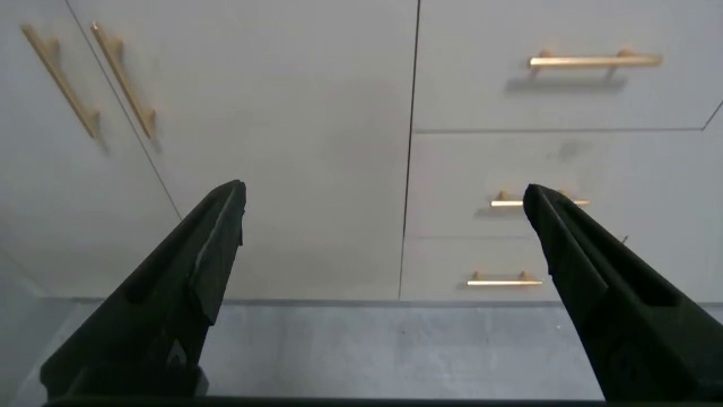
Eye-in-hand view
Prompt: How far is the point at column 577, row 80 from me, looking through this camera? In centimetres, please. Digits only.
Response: 43.5

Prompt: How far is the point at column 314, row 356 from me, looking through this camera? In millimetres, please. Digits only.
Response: 805

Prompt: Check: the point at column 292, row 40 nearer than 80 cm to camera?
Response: Yep.

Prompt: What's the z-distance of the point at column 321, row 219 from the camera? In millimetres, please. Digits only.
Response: 613

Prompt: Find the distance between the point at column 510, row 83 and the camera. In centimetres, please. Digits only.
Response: 43.9

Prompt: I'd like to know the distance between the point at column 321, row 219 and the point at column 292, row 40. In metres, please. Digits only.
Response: 0.294

